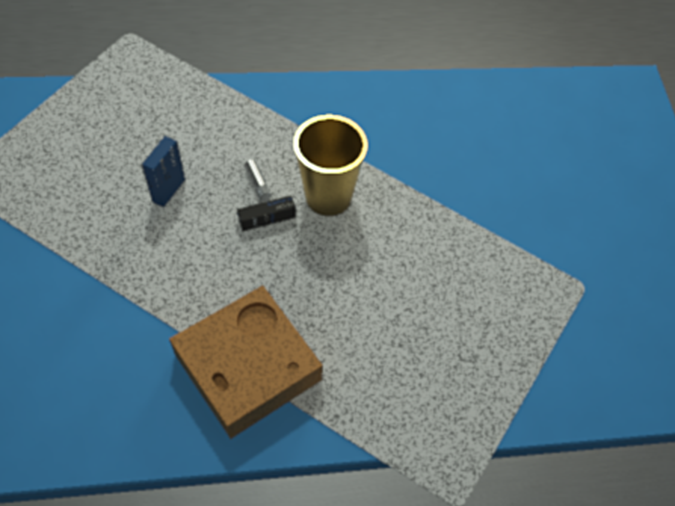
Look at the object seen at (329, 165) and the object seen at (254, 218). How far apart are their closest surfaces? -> 0.014 m
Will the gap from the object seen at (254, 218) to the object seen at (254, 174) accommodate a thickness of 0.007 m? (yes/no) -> yes
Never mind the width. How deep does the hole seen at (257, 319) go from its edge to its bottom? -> 0.010 m
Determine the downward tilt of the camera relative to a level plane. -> 59 deg
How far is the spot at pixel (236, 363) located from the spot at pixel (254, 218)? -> 0.177 m
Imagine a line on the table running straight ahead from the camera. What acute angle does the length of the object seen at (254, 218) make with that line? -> 68 deg
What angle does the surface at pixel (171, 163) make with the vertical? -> 1 deg
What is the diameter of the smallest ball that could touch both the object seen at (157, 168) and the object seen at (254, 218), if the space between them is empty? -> 0.078 m
